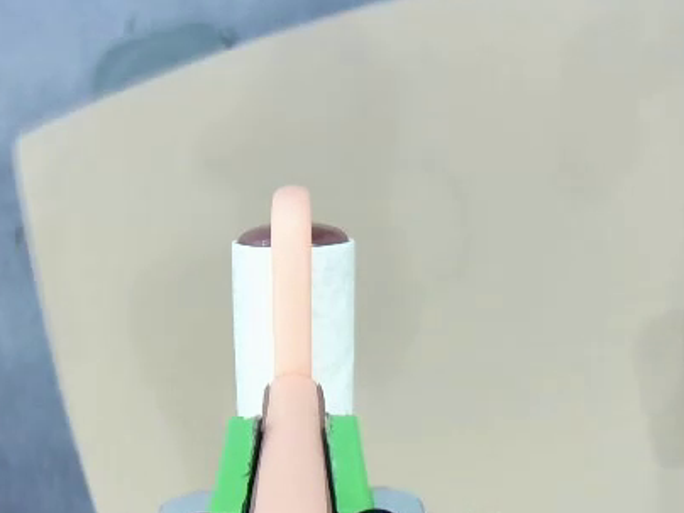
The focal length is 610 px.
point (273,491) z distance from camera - 0.116 m
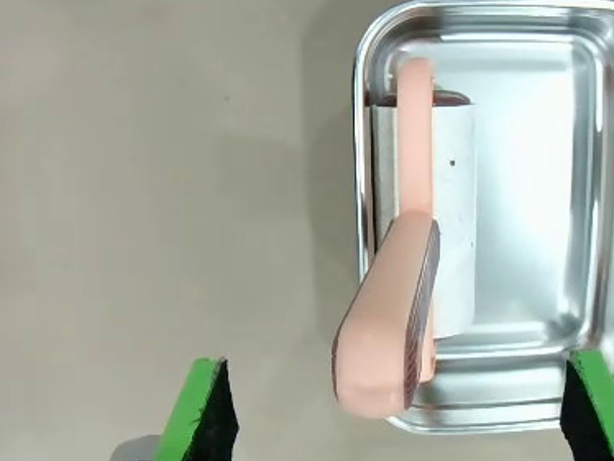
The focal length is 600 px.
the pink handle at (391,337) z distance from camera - 0.132 m
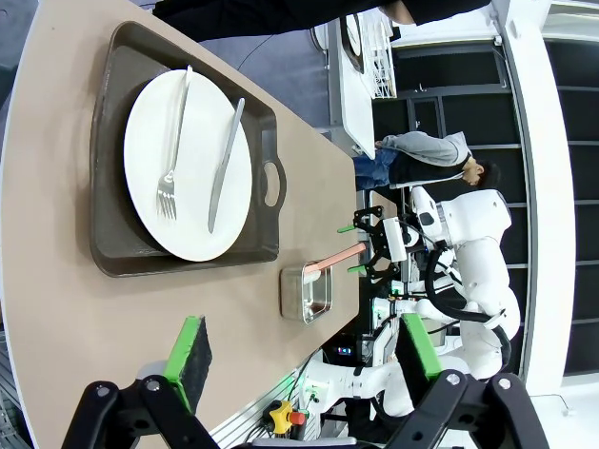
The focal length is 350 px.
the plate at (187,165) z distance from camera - 0.437 m
